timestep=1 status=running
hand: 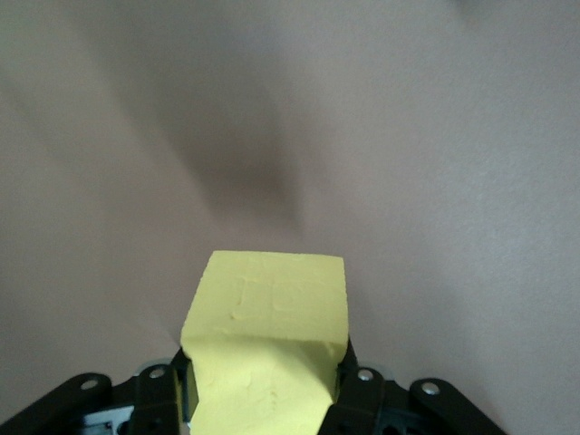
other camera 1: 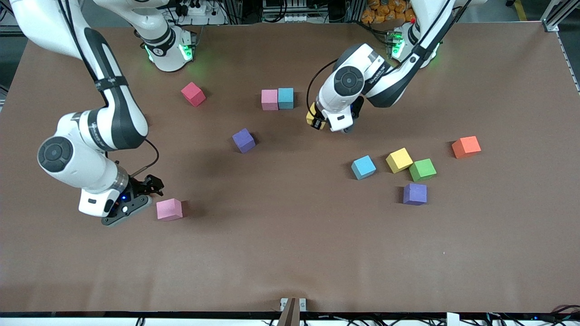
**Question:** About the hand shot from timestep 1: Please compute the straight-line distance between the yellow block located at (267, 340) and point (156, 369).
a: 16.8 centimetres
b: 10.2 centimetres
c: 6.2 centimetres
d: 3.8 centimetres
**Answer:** d

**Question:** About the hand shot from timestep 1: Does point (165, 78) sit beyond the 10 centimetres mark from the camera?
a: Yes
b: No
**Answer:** a

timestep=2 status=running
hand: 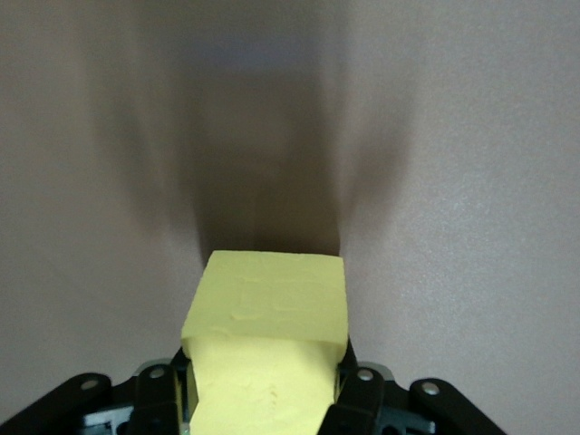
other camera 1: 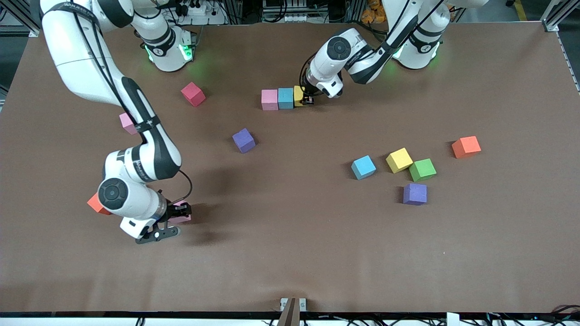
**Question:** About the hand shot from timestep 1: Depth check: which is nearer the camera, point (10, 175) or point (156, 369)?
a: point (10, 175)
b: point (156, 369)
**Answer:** b

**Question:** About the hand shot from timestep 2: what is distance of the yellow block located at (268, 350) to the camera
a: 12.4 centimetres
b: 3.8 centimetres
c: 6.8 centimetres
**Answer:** a

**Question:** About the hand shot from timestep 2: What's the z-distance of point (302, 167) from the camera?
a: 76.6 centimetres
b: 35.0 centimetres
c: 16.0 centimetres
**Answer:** c

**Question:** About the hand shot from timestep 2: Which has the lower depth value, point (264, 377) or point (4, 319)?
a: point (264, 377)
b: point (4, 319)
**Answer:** a

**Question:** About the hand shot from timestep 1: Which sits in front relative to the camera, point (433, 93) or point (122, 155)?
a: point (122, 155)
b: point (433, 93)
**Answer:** b

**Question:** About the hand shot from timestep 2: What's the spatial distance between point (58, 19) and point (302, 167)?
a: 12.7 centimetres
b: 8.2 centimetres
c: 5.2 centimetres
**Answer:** a

